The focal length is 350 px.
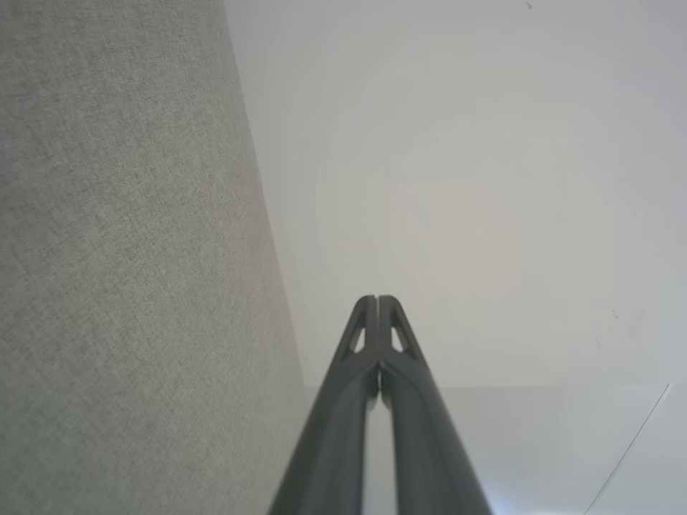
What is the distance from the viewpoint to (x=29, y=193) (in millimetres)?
145

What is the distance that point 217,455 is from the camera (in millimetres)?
287

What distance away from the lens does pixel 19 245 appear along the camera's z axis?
0.465 feet

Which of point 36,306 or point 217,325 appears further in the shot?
point 217,325

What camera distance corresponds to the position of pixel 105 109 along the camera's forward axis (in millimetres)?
180

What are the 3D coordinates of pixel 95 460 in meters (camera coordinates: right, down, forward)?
(-0.116, 0.096, 0.176)

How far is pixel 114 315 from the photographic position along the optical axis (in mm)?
187

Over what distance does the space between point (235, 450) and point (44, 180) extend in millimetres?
259

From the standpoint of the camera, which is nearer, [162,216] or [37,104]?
[37,104]

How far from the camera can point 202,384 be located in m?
0.265

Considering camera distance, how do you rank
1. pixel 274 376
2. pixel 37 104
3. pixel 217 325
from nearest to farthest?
1. pixel 37 104
2. pixel 217 325
3. pixel 274 376

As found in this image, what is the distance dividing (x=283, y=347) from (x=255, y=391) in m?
0.103

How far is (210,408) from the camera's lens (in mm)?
276

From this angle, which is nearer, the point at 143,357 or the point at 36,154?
the point at 36,154

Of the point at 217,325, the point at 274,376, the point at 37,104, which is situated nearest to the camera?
the point at 37,104

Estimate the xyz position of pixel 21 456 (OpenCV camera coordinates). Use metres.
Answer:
(-0.123, 0.076, 0.143)

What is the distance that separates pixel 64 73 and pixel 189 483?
9.90 inches

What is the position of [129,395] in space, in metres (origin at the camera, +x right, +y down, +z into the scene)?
(-0.112, 0.072, 0.196)

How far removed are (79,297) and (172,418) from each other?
0.345 ft

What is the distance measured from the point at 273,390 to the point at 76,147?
0.320m

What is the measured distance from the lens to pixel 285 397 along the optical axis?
459 mm

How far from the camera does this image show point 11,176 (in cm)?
13.8

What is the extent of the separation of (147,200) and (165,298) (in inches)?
2.32
